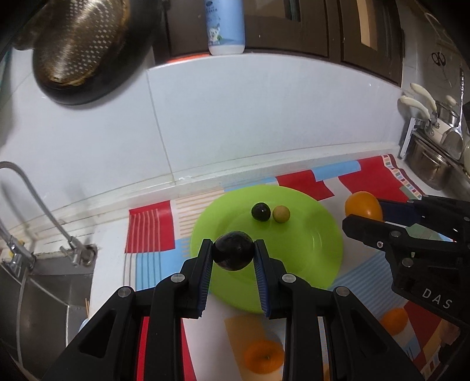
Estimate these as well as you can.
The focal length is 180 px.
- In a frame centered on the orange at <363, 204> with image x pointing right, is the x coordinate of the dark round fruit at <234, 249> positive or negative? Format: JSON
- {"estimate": "negative"}
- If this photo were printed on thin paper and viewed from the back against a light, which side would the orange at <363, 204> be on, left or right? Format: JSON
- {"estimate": "left"}
